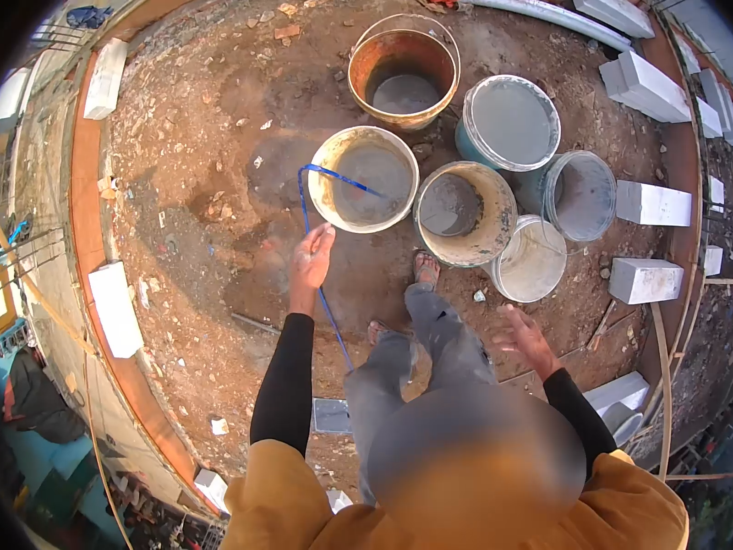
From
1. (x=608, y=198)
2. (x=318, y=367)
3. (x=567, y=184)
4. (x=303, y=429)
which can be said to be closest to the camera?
(x=303, y=429)

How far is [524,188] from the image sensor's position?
34.92 inches

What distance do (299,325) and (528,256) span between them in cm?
97.8

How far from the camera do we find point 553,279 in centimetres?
83.9

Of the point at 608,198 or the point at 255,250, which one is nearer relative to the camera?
the point at 608,198

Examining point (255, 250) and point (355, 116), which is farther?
point (255, 250)

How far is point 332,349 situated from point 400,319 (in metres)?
0.349

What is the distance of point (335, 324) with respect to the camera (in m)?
1.218

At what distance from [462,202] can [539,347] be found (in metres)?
0.725

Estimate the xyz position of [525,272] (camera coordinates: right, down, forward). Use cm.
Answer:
(63.7, -1.8, 100.1)

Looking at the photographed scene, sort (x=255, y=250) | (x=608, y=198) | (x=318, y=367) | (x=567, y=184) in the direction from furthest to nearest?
(x=318, y=367), (x=255, y=250), (x=567, y=184), (x=608, y=198)

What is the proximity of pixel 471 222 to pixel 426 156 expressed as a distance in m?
0.311

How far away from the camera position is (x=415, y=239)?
1108mm

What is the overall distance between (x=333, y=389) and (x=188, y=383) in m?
0.923

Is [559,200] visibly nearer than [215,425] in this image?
Yes

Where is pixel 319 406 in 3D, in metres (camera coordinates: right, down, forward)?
(-0.249, 0.672, 1.319)

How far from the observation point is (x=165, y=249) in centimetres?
117.4

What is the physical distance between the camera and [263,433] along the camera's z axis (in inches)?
13.15

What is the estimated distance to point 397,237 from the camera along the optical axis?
1120 mm

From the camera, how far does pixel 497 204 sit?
2.715 ft

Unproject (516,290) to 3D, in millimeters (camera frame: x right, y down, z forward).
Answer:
(570, 52, 961)

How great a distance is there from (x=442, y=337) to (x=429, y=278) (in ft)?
1.050

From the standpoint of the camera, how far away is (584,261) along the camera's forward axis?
102.7 cm
